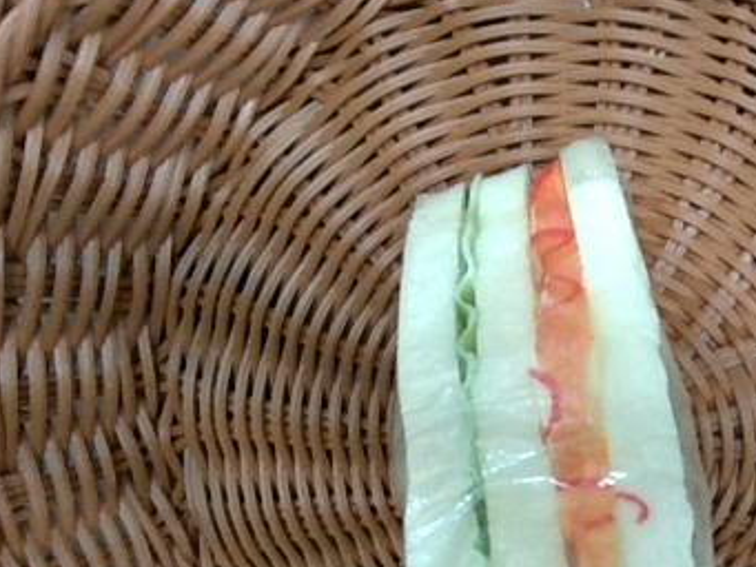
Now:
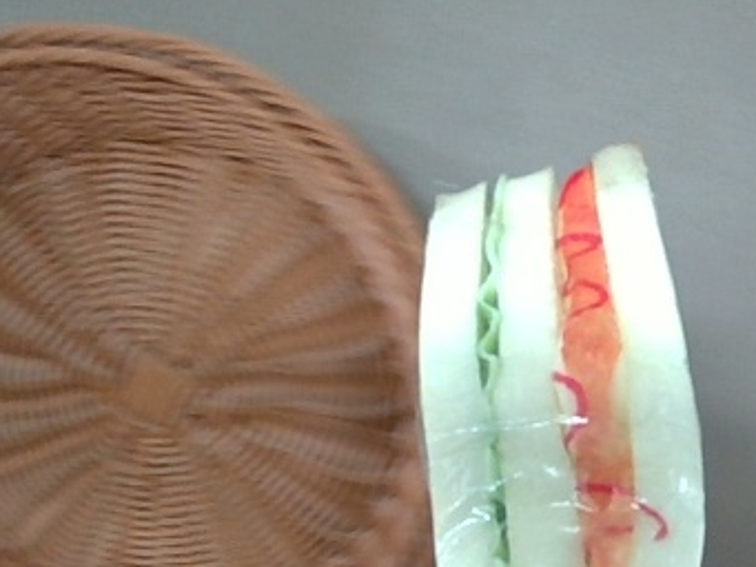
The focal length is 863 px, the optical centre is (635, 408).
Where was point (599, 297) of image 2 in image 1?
moved
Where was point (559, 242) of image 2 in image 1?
moved
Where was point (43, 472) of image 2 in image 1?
[333, 501]
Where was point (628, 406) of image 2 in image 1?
moved
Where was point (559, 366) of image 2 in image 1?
moved
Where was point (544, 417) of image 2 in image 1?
moved
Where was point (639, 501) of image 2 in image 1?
moved
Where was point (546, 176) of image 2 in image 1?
moved
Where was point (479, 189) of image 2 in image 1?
moved
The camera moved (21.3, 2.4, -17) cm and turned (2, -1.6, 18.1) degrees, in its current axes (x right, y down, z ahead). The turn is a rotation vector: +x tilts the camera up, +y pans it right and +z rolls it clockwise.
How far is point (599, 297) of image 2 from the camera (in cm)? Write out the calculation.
Match in image 1: it moved, so can't triangulate
Depth ~ 14.8 cm
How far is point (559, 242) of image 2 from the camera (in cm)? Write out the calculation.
Match in image 1: it moved, so can't triangulate
Depth ~ 15.6 cm
